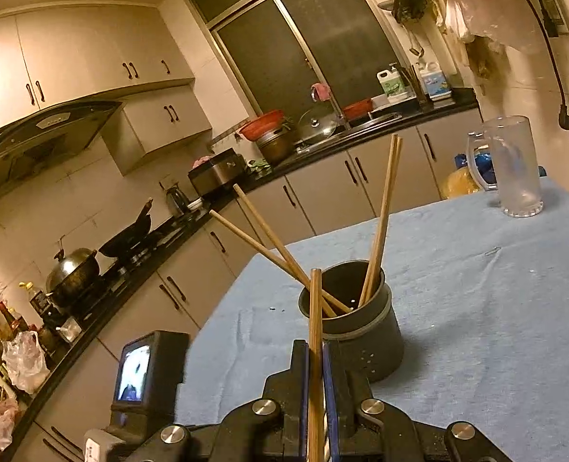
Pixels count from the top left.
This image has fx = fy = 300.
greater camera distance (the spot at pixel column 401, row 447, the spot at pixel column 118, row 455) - the spot at pixel column 118, row 455
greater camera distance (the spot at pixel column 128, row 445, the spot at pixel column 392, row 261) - the spot at pixel column 392, row 261
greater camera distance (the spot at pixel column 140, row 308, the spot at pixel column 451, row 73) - the spot at pixel column 451, row 73
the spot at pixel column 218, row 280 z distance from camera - 144 centimeters
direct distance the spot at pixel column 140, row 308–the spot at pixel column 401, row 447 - 115 centimeters
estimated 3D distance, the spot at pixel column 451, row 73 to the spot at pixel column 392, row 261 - 143 centimeters
